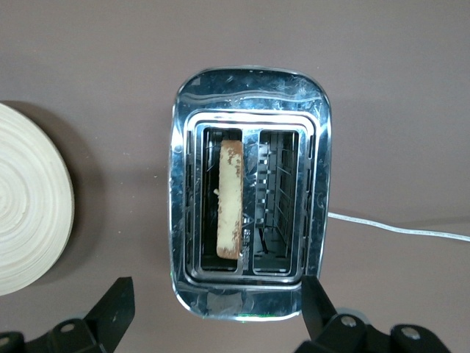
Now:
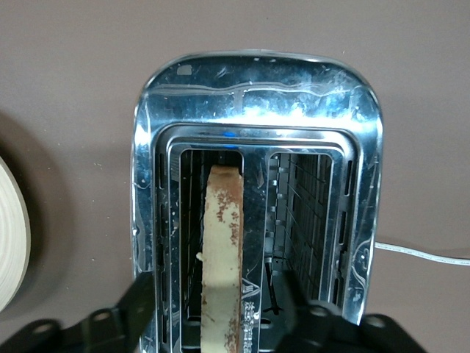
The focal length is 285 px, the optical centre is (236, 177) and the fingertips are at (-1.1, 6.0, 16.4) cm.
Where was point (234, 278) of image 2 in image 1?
[238, 196]
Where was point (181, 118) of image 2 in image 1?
[203, 107]
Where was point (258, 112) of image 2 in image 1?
[252, 103]
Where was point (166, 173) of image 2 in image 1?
[193, 143]
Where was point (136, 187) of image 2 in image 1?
[173, 152]
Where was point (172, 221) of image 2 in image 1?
[197, 175]
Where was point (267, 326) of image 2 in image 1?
[259, 258]
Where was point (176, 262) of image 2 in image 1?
[198, 203]
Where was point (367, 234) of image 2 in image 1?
[323, 183]
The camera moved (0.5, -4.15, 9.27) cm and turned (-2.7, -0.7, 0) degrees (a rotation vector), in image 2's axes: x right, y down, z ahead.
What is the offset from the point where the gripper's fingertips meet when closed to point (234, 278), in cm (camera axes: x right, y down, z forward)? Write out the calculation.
Match in image 1: (238, 196)
Lens distortion: small
Without the rotation = (238, 196) rotated by (2.7, 0.7, 0) degrees = (241, 183)
Parallax in y = 183 - 278 = -95 px
Pixels from centre = 183 - 177 = 6 px
Depth = (focal length · move down - pixels from centre · move ahead) / parallax = (285 · (-4.15) - 6 · 9.27) / (-95) = (-1182.75 - 55.62) / (-95) = -1238.37 / (-95) = 13.0 cm
Right of the camera = (x - centre x) · depth / focal length = (234 - 236) · 13.0 / 285 = -0.1 cm
Down from the camera = (y - centre y) · depth / focal length = (278 - 177) · 13.0 / 285 = 4.6 cm
Offset = (right, down, depth) - fingertips = (-0.1, 4.6, 13.0) - (-1.1, 6.0, 16.4) = (1.0, -1.4, -3.4) cm
Between the fingers? maybe
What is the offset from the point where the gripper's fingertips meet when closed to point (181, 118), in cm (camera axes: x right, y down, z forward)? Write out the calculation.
Match in image 1: (203, 107)
Lens distortion: small
Without the rotation = (203, 107) rotated by (2.7, 0.7, 0) degrees = (206, 93)
Parallax in x = 206 - 181 = 25 px
Pixels from centre = 206 - 236 = -30 px
Depth = (focal length · move right - pixels from centre · move ahead) / parallax = (285 · 0.5 - (-30) · 9.27) / 25 = (142.5 - (-278.1)) / 25 = 420.6 / 25 = 16.8 cm
Right of the camera = (x - centre x) · depth / focal length = (181 - 236) · 16.8 / 285 = -3.2 cm
Down from the camera = (y - centre y) · depth / focal length = (118 - 177) · 16.8 / 285 = -3.5 cm
Offset = (right, down, depth) - fingertips = (-3.2, -3.5, 16.8) - (-1.1, 6.0, 16.4) = (-2.1, -9.5, 0.4) cm
Between the fingers? no
